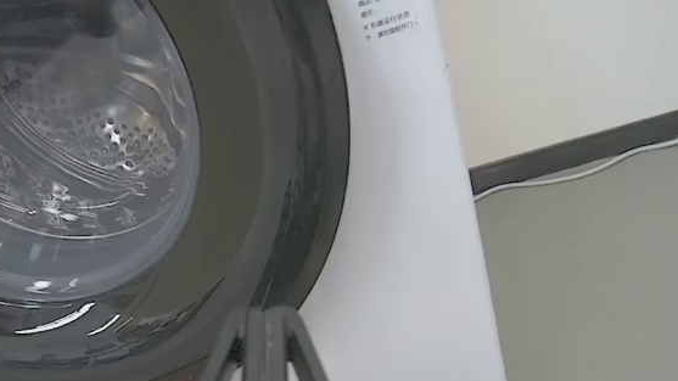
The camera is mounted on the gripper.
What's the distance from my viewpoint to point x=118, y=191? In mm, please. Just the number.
404
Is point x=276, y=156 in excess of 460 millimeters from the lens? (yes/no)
No
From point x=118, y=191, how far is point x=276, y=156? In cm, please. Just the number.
14.1
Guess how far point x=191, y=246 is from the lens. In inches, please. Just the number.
14.7
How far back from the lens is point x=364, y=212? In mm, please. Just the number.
394
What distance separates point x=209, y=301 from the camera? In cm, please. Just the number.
38.1
